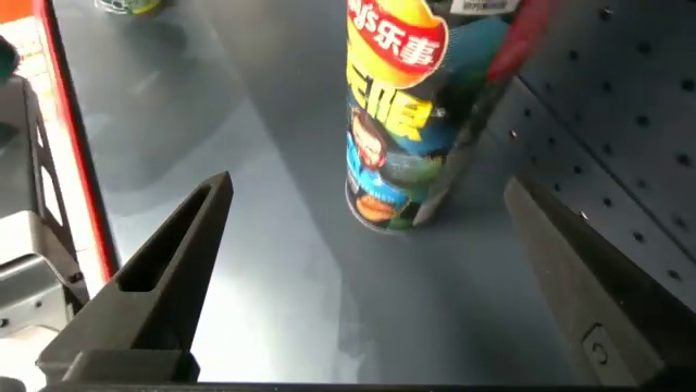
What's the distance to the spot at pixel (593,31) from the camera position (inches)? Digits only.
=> 7.8
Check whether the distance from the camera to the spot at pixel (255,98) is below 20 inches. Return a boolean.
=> True
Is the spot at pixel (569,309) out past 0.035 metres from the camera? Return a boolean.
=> True
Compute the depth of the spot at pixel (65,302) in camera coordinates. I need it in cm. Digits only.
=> 35.3
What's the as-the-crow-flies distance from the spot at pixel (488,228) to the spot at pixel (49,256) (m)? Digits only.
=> 0.419
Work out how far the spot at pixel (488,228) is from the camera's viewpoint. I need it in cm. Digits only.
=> 26.3
